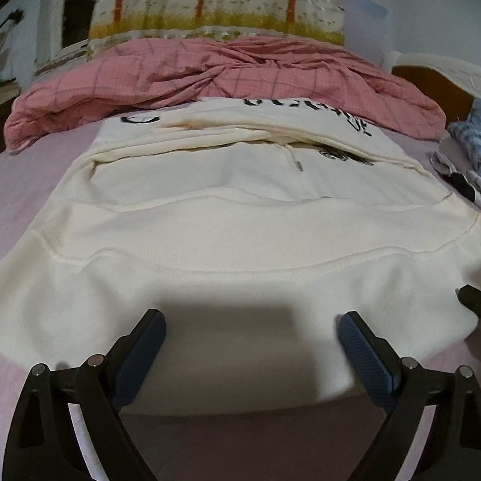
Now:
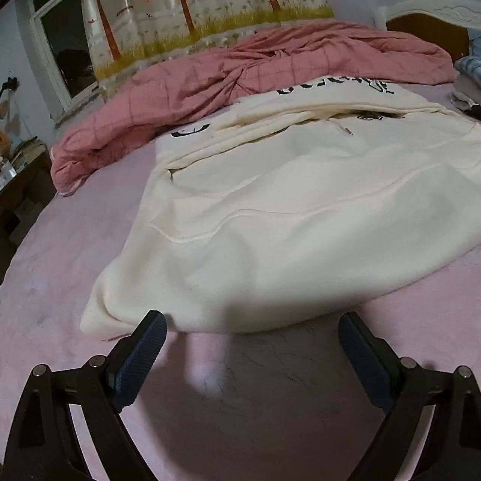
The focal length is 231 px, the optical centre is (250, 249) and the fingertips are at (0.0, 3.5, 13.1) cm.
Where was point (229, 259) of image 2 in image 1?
[85, 307]
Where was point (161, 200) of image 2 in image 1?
[66, 198]
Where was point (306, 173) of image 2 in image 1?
[214, 214]
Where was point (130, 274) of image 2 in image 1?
[0, 291]
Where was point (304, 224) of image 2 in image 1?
[184, 291]
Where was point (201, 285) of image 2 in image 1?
[50, 332]
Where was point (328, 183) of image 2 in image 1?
[235, 235]
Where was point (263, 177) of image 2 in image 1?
[167, 204]
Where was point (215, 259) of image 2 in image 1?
[73, 304]
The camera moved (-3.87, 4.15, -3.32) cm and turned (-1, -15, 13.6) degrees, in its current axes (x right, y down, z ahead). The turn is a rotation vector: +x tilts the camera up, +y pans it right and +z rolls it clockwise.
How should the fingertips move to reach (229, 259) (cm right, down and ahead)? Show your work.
In image 1: (85, 307)
Lens distortion: too large to triangulate
Depth ≈ 15.1 cm
Right of the camera = (x − centre x) × depth ÷ focal length = (229 − 250) × 15.1 ÷ 231 = -1.4 cm
Down from the camera = (y − centre y) × depth ÷ focal length = (259 − 249) × 15.1 ÷ 231 = 0.7 cm
From the fingertips = (right, down, depth) − fingertips = (-1.4, 0.7, 15.1) − (0.0, 3.5, 13.1) = (-1.4, -2.8, 2.0) cm
Between the fingers? no
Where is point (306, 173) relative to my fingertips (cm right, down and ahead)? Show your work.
In image 1: (214, 214)
Lens distortion: too large to triangulate
Depth ≈ 18.8 cm
Right of the camera ≈ 4.8 cm
Down from the camera ≈ -6.5 cm
From the fingertips = (right, down, depth) − fingertips = (4.8, -6.5, 18.8) − (0.0, 3.5, 13.1) = (4.8, -10.0, 5.7) cm
Between the fingers? no
